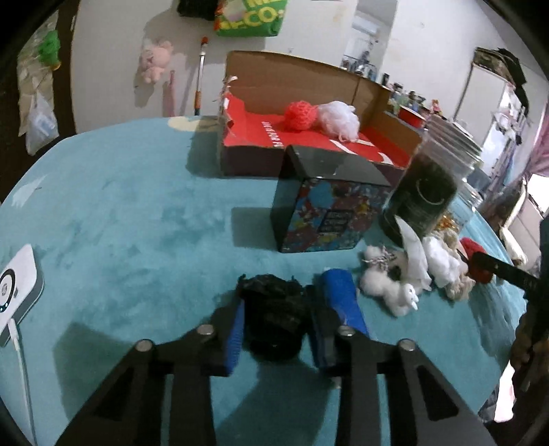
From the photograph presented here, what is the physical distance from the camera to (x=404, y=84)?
101.0 cm

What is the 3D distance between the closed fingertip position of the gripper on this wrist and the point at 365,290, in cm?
6.5

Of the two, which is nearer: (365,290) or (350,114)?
(365,290)

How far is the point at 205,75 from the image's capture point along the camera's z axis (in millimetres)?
867

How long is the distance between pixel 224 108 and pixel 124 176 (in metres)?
0.13

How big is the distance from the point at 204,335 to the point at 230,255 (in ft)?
0.25

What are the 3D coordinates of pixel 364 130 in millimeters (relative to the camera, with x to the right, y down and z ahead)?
(220, -264, 436)

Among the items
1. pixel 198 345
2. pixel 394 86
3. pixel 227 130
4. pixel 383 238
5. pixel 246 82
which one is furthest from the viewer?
pixel 394 86

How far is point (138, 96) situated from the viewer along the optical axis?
83.7 centimetres

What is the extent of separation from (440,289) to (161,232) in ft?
0.83

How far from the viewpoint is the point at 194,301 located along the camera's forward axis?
4.51 inches

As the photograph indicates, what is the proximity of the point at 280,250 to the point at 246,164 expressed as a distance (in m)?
0.10

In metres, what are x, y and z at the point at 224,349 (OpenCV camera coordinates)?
(-0.018, 0.040, 0.067)

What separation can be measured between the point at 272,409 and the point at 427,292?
0.520 ft

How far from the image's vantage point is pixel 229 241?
150 mm

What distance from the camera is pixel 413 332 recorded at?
0.12 meters

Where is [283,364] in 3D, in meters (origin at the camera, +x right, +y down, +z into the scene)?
(0.005, 0.068, 0.099)

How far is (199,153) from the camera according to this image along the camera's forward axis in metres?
0.23

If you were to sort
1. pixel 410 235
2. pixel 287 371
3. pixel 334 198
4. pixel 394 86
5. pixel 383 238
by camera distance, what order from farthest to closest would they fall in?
pixel 394 86
pixel 383 238
pixel 410 235
pixel 334 198
pixel 287 371

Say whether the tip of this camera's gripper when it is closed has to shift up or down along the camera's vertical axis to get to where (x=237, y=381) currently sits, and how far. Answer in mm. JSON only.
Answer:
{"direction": "down", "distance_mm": 39}

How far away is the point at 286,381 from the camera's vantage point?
93mm

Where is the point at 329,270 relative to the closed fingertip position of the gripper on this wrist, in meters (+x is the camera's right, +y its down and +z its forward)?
(0.036, -0.014, 0.003)

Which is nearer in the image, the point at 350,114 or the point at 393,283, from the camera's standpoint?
the point at 393,283

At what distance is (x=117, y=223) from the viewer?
0.458ft

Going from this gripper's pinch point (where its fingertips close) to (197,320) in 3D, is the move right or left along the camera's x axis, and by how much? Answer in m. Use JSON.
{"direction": "left", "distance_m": 0.044}

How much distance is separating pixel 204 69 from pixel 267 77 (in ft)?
2.93

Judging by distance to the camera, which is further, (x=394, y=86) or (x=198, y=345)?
(x=394, y=86)
